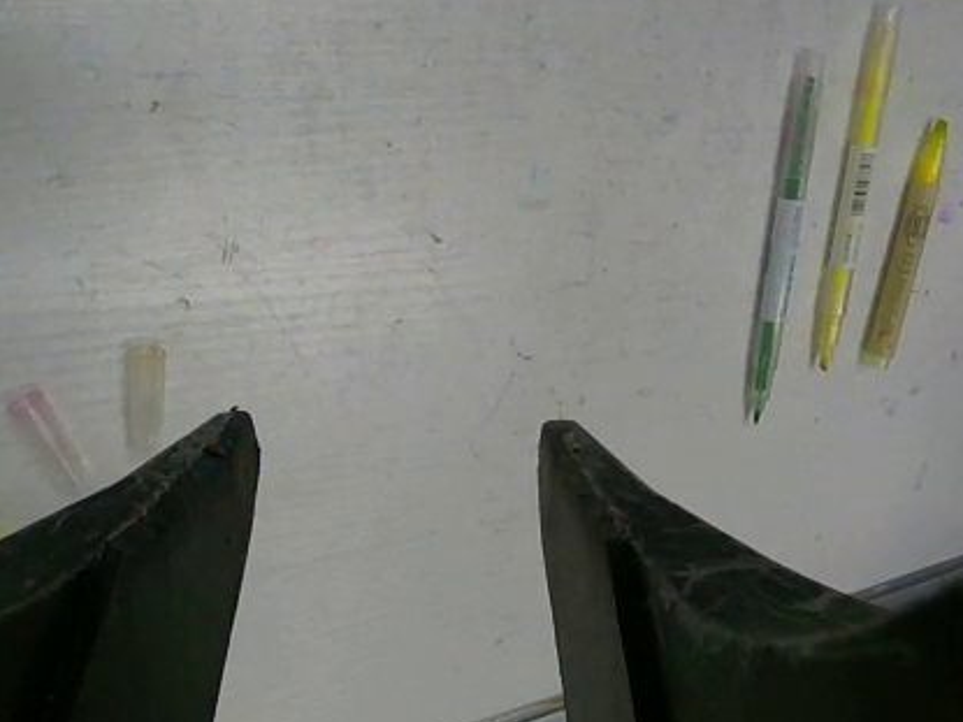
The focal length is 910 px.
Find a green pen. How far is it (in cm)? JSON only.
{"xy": [801, 112], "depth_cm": 34.0}
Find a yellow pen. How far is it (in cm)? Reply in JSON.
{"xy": [920, 198], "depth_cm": 37.9}
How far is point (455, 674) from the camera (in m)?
0.353
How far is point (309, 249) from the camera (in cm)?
27.4
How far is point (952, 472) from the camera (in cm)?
45.8
